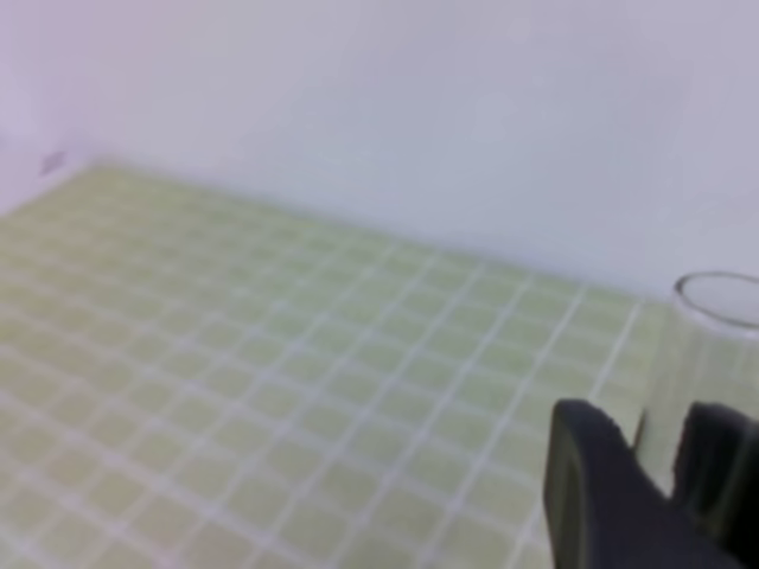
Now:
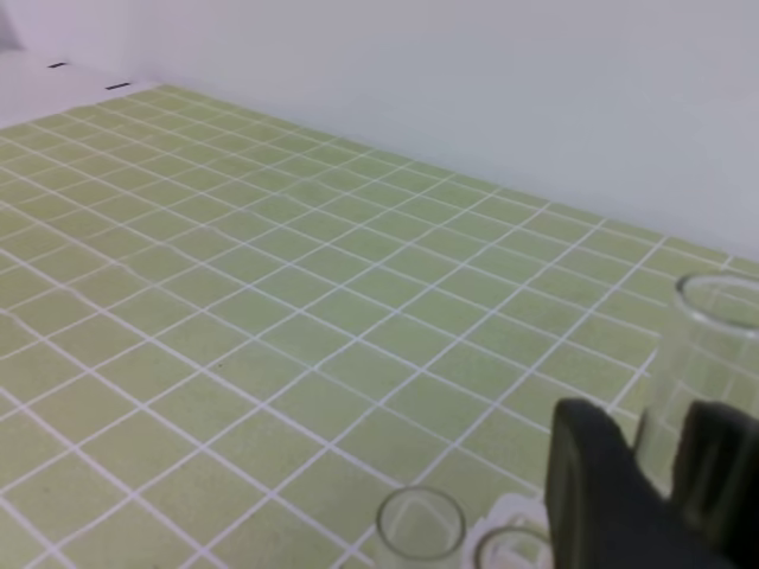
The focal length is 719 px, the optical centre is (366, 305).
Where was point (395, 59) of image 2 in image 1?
[295, 137]
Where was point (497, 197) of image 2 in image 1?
[400, 246]
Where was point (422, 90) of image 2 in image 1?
[323, 160]
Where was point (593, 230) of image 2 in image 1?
[480, 269]
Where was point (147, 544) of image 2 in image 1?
out of view
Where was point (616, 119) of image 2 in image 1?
[481, 176]
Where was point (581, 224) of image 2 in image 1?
[470, 264]
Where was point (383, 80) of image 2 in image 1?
[289, 153]
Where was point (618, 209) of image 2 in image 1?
[499, 244]
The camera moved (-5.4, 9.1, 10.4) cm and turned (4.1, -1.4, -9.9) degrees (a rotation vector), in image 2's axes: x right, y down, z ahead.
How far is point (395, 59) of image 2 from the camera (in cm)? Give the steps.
Match in image 1: (295, 137)
Lens distortion: small
Corrected for the turn = (295, 137) rotated by (-4.1, 1.4, 9.9) degrees = (339, 182)
Parallax in y = 182 − 59 = 123 px
Pixels from centre = 182 − 305 = -123 px
Depth = (focal length × move down − pixels from centre × move ahead) / parallax = (719 × 9.1 − (-123) × 10.4) / 123 = (6542.9 − (-1279.2)) / 123 = 7822.1 / 123 = 63.6 cm
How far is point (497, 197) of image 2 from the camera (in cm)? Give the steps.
Match in image 1: (400, 246)
Lens distortion: small
Corrected for the turn = (400, 246) rotated by (-4.1, 1.4, 9.9) degrees = (423, 305)
Parallax in y = 305 − 197 = 108 px
Pixels from centre = 305 − 305 = 0 px
Depth = (focal length × move down − pixels from centre × move ahead) / parallax = (719 × 9.1 − 0 × 10.4) / 108 = (6542.9 − 0) / 108 = 6542.9 / 108 = 60.6 cm
